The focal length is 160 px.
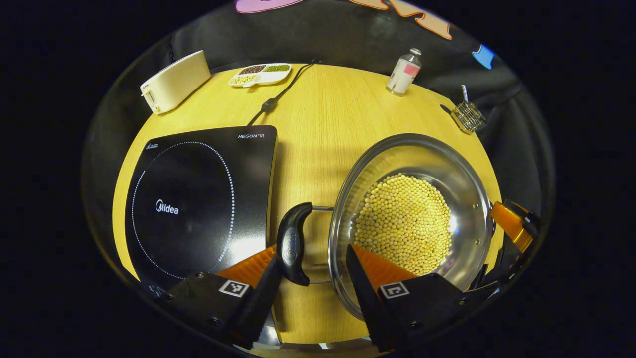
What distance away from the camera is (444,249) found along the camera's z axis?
0.18 metres

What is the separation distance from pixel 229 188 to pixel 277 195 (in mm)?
68

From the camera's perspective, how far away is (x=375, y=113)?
0.29 m

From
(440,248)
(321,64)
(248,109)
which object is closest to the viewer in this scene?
(440,248)

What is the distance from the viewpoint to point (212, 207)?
0.14 meters

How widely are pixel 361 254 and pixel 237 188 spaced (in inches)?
5.50

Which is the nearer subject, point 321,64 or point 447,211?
point 447,211

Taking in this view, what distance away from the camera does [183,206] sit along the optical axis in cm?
13.1

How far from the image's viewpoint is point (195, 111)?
0.26m

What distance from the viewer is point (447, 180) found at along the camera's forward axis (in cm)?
19.6

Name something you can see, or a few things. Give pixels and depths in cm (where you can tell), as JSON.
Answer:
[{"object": "straw", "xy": [465, 93]}, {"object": "small bottle", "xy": [403, 72], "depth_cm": 26.5}, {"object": "steel pot", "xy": [383, 164]}, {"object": "cream toaster", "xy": [174, 82]}, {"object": "black induction cooktop", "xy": [198, 193], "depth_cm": 13.9}]

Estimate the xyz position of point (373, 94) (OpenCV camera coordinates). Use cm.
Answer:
(14.3, -25.3, 33.2)

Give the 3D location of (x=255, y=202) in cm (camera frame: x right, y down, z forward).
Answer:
(-6.1, 2.3, 14.5)

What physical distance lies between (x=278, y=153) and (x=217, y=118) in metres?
0.18

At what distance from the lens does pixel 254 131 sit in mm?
178

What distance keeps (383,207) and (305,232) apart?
0.11 metres

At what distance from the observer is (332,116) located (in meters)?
0.28

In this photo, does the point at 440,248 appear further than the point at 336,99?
No
